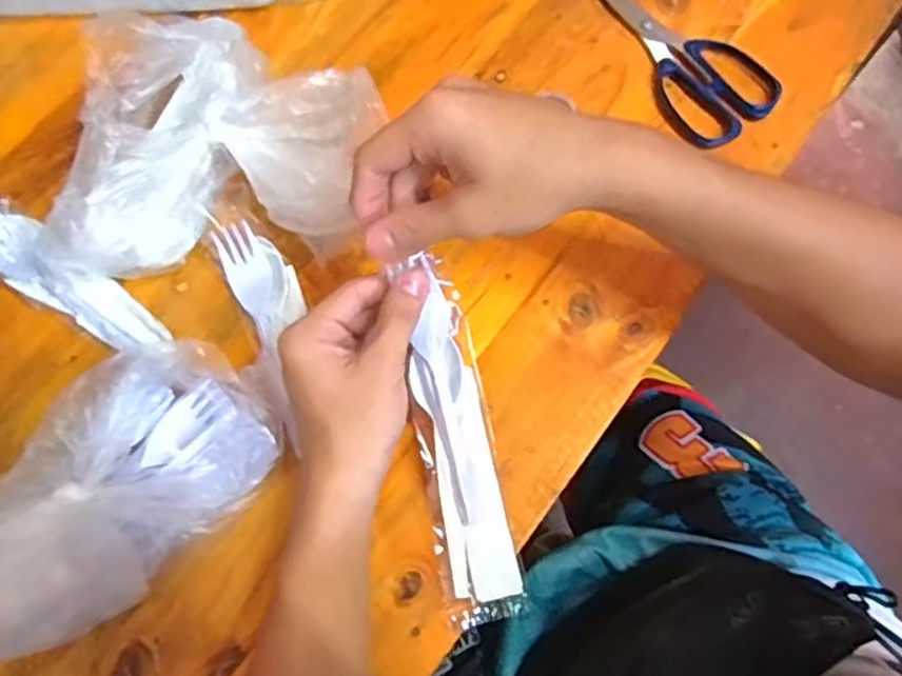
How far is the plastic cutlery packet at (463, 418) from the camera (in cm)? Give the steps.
Edge pixels: (413, 257), (492, 622)
Real span ≈ 21.2 cm
Apparent span = √((492 - 413)² + (622 - 257)²) = 373 px
Focal length ≈ 710 px
Depth = focal length · real span / apparent span = 710 · 21.2 / 373 = 40.4 cm
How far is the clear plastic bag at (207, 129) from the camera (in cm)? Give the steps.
Edge pixels: (82, 114), (386, 114)
Real span ≈ 18.8 cm
Apparent span = 386 - 82 = 304 px
Depth = focal length · real span / apparent span = 710 · 18.8 / 304 = 43.9 cm
